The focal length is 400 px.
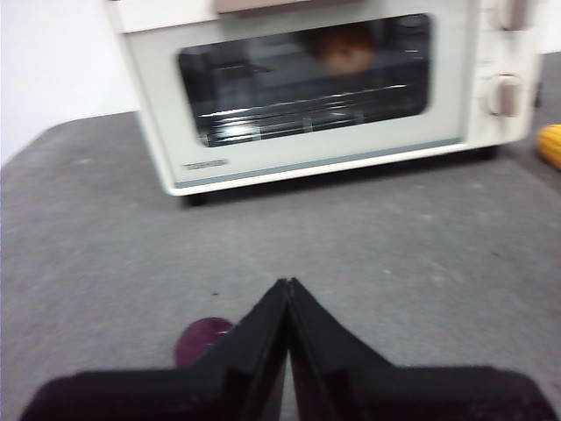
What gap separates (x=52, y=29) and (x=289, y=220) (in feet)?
1.92

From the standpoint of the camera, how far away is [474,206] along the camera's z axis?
36.1 centimetres

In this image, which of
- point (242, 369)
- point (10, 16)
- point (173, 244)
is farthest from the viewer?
point (10, 16)

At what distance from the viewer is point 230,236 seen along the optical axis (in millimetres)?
370

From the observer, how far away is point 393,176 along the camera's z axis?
42.4 centimetres

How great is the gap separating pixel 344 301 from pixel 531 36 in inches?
10.98

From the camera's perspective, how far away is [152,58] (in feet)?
1.08

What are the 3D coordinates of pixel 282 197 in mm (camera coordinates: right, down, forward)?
(-5, -14, 417)

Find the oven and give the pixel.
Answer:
(333, 89)

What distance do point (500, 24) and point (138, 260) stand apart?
0.37m

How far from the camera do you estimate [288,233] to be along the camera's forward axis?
36.1cm

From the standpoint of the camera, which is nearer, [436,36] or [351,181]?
[436,36]

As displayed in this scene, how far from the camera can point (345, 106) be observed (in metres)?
0.37

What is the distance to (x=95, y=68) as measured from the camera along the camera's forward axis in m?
0.71

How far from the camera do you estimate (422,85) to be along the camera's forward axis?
1.198 ft

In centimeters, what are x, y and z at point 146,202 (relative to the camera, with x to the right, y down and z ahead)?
(-15.7, -1.0, 44.6)

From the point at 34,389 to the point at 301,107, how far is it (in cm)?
29.5

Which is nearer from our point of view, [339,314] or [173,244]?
[339,314]
